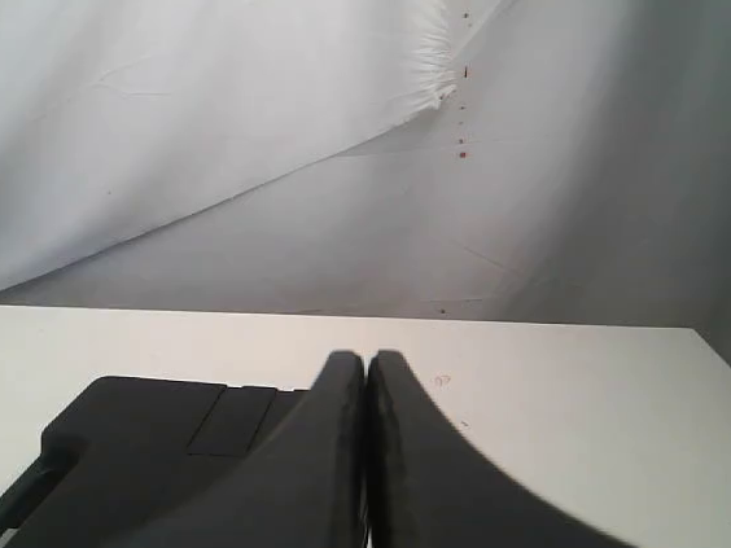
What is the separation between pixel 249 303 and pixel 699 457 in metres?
0.678

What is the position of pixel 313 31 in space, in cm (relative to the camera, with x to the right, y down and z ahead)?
(-7.1, -32.6, 85.0)

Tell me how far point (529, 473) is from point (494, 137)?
0.554 meters

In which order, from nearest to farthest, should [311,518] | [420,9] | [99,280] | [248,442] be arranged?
[311,518] → [248,442] → [420,9] → [99,280]

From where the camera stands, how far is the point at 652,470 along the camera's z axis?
47.6 centimetres

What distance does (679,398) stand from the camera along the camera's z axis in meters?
0.568

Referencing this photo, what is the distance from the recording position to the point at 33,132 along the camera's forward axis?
0.911m

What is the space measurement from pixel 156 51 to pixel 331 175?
0.292 meters

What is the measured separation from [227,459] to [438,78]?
0.635 m

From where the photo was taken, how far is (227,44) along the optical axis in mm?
859

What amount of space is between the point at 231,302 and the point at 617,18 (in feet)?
2.245

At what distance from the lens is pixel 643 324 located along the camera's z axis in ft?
3.254

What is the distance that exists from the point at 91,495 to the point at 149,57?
2.221ft

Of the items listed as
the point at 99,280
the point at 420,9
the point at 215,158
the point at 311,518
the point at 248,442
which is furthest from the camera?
the point at 99,280

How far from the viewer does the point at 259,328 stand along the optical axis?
684 millimetres

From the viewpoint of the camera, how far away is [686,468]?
0.478 metres

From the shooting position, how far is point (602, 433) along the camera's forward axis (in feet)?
1.701

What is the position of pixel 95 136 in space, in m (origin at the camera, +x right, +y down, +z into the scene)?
(-0.389, -0.198, 0.913)

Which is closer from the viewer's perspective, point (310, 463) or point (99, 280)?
point (310, 463)

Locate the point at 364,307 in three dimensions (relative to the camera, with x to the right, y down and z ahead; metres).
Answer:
(-0.001, 0.052, 0.996)

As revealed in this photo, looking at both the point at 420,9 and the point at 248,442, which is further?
the point at 420,9

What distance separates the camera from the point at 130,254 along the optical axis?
985 mm

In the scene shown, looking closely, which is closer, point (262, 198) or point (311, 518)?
point (311, 518)
